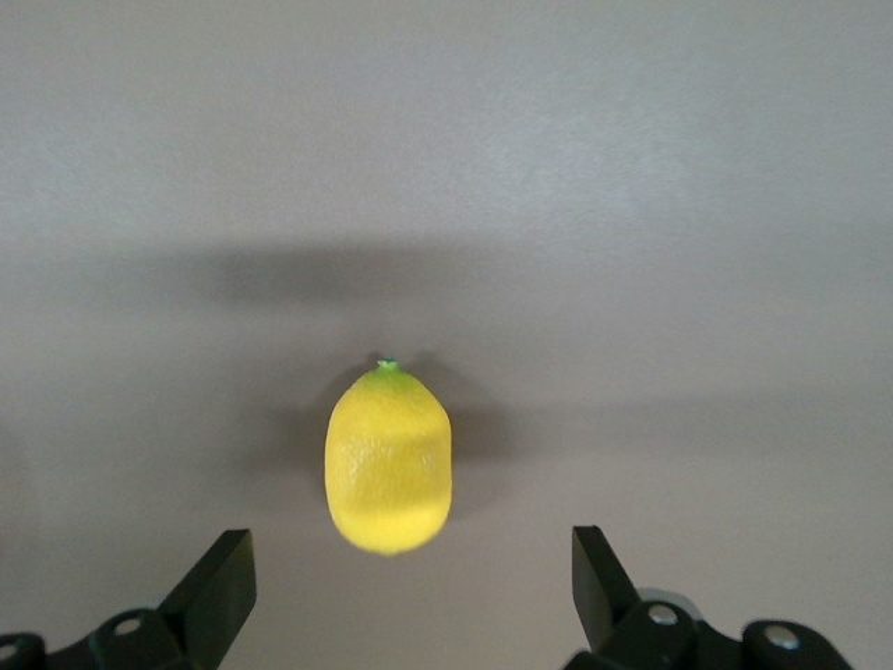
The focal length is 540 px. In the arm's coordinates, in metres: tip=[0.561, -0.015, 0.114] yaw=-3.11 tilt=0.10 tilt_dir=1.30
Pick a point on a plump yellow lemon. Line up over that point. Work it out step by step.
Plump yellow lemon: pixel (388, 468)
Where the gripper would land: (427, 445)
Offset right in the picture ~ -0.016 m
Offset up in the picture ~ -0.007 m
Picture right, in the arm's axes = (cos(yaw), sin(yaw)) = (cos(-3.11), sin(-3.11)) = (-1.000, -0.032)
Picture up, in the arm's axes = (-sin(yaw), cos(yaw)) = (0.032, -1.000)
Move = offset right * picture right + offset up * picture up = -0.016 * (-1.000, -0.032) + (-0.007) * (0.032, -1.000) = (0.016, 0.008) m
Goal = tip + move = (0.561, -0.015) + (0.016, 0.008) = (0.577, -0.007) m
Distance to move = sqrt(0.016**2 + 0.008**2) = 0.018 m
Lined up already (within 0.02 m)? 0.018 < 0.02, so yes
